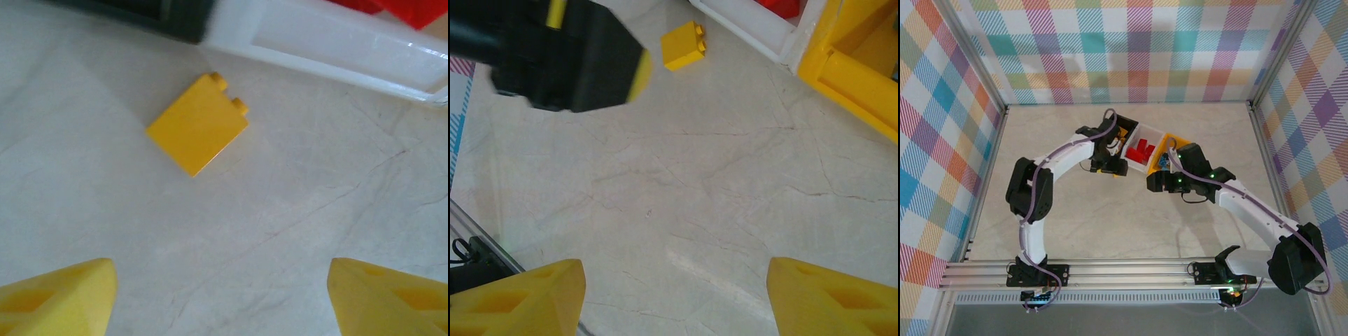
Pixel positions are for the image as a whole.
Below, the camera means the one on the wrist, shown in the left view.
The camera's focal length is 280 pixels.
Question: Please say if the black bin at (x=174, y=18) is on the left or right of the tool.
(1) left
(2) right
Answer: (1)

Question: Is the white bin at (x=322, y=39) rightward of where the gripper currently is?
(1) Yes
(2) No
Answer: (1)

